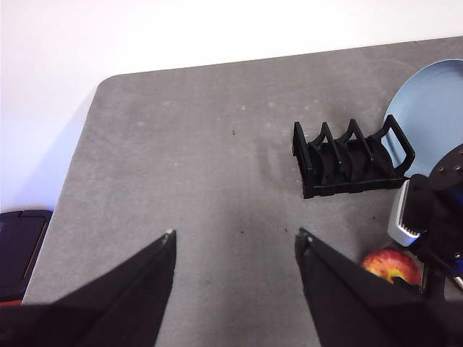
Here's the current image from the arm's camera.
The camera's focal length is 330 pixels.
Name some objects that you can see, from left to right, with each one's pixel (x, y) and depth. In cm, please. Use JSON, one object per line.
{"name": "black case", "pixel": [22, 233], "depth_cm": 123.8}
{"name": "black dish rack", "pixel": [352, 162], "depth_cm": 59.5}
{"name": "red apple", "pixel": [388, 264], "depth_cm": 42.0}
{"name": "light blue plate", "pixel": [428, 107], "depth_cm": 57.6}

